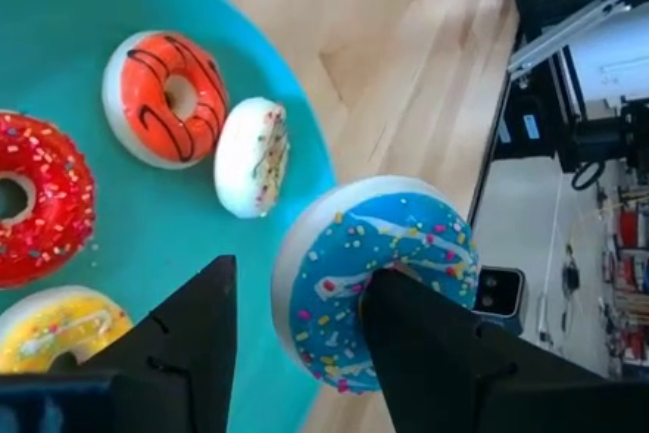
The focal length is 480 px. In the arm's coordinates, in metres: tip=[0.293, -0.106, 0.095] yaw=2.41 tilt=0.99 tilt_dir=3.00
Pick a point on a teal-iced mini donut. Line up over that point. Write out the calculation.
Teal-iced mini donut: pixel (337, 254)
Where the gripper would land: (119, 273)
Offset right in the picture ~ -0.012 m, ignoring height (the point only appears right of the landing spot because of the viewpoint)
Offset up in the picture ~ 0.005 m
Picture right, in the arm's axes = (cos(yaw), sin(yaw)) = (cos(2.41), sin(2.41)) = (-0.744, 0.668)
Picture up, in the arm's axes = (-sin(yaw), cos(yaw)) = (-0.668, -0.744)
Move = offset right * picture right + offset up * picture up = -0.012 * (-0.744, 0.668) + 0.005 * (-0.668, -0.744) = (0.006, -0.012) m
New position = tip + move = (0.293, -0.106) + (0.006, -0.012) = (0.299, -0.118) m
Distance to move = sqrt(0.006**2 + (-0.012)**2) = 0.013 m
Already lined up (within 0.02 m)? 0.013 < 0.02, so yes
